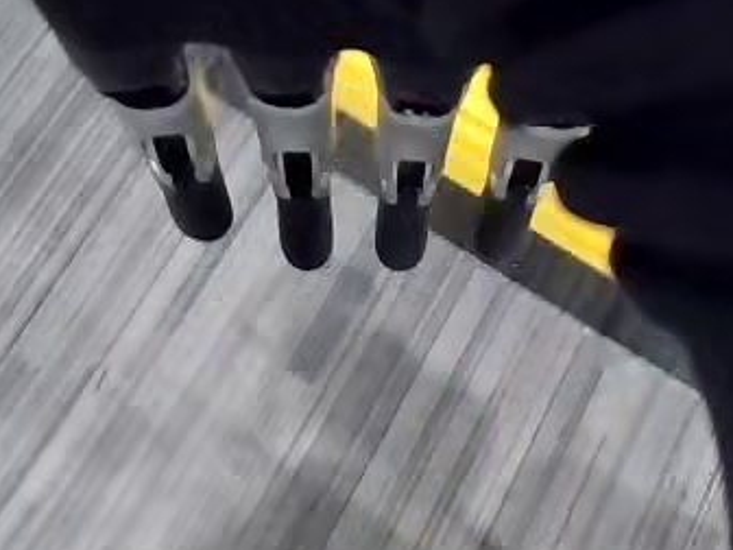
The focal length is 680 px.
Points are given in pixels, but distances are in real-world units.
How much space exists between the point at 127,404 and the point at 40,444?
0.075 metres

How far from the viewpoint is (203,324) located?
0.596m

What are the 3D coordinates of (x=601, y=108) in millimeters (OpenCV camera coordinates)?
(21, -14, 63)

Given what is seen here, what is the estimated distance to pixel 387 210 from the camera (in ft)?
0.635

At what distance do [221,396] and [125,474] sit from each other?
0.102 m

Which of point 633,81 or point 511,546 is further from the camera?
point 511,546

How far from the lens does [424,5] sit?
0.228ft

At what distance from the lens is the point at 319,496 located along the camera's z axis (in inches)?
21.91

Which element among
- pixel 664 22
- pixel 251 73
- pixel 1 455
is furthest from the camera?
pixel 1 455

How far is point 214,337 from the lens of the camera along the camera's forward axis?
0.593 metres

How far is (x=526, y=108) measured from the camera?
0.072 metres

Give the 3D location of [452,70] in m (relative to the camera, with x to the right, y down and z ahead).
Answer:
(0.009, -0.020, 0.074)

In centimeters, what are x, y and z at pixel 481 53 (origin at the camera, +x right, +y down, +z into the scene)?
(1.1, -2.0, 6.9)

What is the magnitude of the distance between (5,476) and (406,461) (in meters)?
0.332

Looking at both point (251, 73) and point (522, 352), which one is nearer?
point (251, 73)

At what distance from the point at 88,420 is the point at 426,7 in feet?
1.839

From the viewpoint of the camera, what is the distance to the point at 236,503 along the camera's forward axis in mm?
545

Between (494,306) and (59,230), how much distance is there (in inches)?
15.48

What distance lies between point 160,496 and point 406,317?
267 mm

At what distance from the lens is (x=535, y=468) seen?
1.926 ft

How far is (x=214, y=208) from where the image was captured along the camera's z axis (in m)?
0.176

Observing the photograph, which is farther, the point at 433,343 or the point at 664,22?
the point at 433,343

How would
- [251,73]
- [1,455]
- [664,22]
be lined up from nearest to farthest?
[664,22]
[251,73]
[1,455]
